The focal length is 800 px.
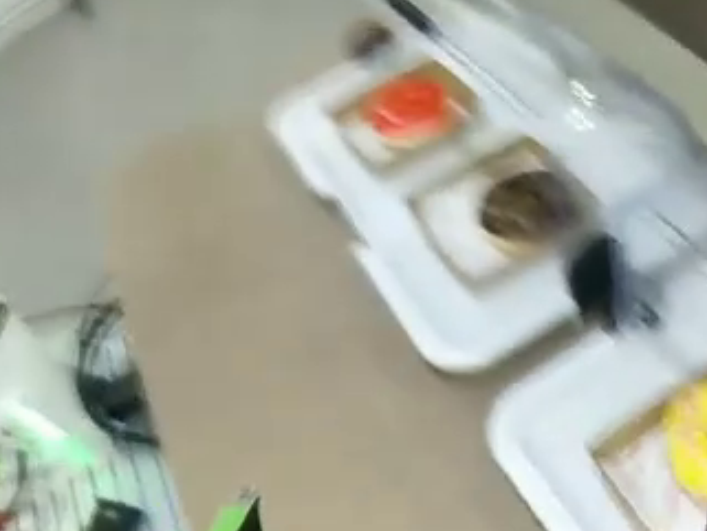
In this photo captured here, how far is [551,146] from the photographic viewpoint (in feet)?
1.824

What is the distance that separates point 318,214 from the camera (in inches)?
32.86

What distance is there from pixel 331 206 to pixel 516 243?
0.749 feet

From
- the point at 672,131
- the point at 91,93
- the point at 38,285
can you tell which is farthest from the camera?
the point at 91,93

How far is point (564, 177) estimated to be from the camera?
71.1cm

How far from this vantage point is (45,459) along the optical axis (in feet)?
2.984

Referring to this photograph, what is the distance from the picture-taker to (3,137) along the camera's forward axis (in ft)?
9.948

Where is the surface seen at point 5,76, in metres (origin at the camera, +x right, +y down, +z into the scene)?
(-1.643, -0.886, 3.454)

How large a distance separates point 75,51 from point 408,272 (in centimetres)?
304.1

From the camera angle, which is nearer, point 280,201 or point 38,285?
point 280,201

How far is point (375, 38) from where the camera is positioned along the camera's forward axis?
93.4cm

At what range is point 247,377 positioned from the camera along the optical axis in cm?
72.3

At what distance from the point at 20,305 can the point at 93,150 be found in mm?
675

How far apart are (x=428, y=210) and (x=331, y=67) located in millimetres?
339

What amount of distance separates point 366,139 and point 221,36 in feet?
7.321

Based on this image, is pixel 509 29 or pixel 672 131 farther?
pixel 509 29

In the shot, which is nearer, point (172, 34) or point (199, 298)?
point (199, 298)

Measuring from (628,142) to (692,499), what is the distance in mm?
254

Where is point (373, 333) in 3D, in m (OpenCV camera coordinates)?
(0.017, 0.060, 0.709)

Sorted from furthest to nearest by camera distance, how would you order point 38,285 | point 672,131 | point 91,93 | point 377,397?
point 91,93 > point 38,285 > point 377,397 > point 672,131

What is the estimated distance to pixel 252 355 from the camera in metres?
0.740

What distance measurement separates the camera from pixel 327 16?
2784mm

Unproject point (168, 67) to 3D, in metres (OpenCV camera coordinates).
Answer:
(-0.700, -0.739, 2.890)
